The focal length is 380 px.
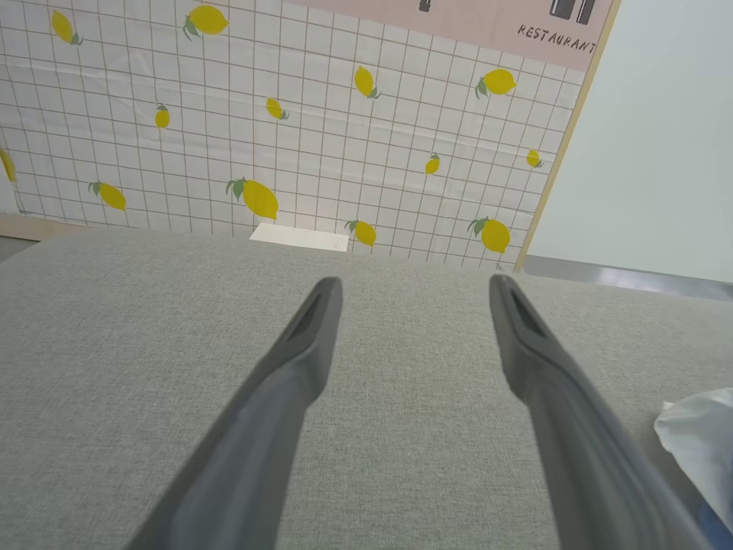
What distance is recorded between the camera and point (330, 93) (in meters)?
0.75

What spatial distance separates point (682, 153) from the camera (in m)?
0.96

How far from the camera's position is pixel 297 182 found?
849 millimetres

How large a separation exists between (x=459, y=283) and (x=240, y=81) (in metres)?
0.63

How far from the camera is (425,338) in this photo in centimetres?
29.9

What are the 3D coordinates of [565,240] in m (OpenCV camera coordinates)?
(0.601, -0.106, 1.096)

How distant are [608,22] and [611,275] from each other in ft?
2.51

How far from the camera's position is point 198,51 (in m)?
0.72

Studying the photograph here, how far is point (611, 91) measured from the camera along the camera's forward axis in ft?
2.88

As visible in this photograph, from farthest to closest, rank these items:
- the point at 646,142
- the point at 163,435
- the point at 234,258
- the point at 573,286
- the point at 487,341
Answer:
the point at 646,142, the point at 573,286, the point at 234,258, the point at 487,341, the point at 163,435

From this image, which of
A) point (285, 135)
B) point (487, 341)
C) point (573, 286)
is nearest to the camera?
point (487, 341)

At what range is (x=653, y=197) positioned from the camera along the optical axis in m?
1.02

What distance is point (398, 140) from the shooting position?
0.80m

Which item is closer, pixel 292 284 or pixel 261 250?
pixel 292 284

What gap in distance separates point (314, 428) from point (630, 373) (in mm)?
258

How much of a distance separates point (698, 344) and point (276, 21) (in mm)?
814

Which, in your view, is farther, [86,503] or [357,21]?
[357,21]

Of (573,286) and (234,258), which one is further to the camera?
(573,286)

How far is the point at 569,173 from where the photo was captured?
0.99 m

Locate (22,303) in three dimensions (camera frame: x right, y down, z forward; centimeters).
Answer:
(-25.1, 2.1, 28.7)

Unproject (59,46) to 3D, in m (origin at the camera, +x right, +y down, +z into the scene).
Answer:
(-0.582, -0.431, 0.716)

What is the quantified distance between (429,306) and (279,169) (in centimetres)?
61.2

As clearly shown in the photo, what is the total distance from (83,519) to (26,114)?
36.90 inches
